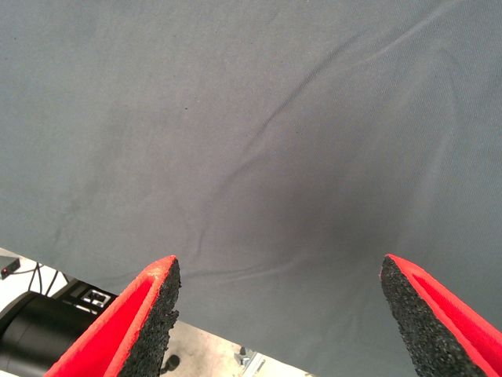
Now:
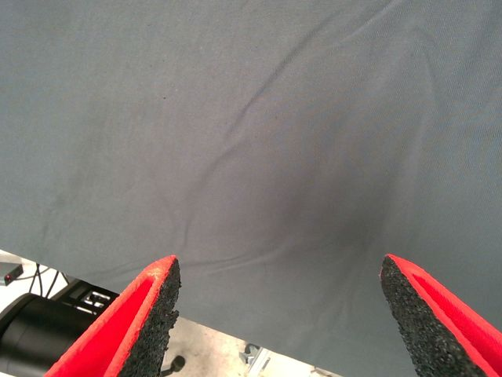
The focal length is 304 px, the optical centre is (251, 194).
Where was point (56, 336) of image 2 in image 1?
[57, 336]
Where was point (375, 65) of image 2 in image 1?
[398, 85]
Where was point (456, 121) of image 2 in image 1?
[476, 142]
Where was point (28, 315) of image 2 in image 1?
[29, 314]
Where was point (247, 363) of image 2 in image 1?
[242, 364]
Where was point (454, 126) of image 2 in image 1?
[473, 147]
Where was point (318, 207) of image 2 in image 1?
[333, 222]
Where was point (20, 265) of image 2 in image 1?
[17, 259]
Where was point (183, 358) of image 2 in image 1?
[177, 357]
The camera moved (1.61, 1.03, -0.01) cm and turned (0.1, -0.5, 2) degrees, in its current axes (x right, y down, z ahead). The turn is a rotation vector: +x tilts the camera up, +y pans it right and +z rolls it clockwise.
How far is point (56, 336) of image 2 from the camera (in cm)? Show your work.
Match in image 1: (57, 336)
Lens distortion: small
Corrected for the turn = (57, 336) rotated by (-0.1, 0.5, -2) degrees = (66, 342)
Parallax in x = 66 - 56 = 10 px
Pixels from centre = 66 - 251 = -185 px
Depth = (focal length * move right - pixels from centre * move ahead) / parallax = (304 * 1.61 - (-185) * (-0.01)) / 10 = (489.44 - 1.85) / 10 = 487.59 / 10 = 48.8 cm
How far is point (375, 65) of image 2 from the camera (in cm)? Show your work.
Match in image 1: (398, 85)
Lens distortion: small
Corrected for the turn = (398, 85) rotated by (-0.1, 0.5, -2) degrees = (397, 80)
Parallax in x = 397 - 375 = 22 px
Pixels from centre = 397 - 251 = 146 px
Depth = (focal length * move right - pixels from centre * move ahead) / parallax = (304 * 1.61 - 146 * (-0.01)) / 22 = (489.44 - (-1.46)) / 22 = 490.9 / 22 = 22.3 cm
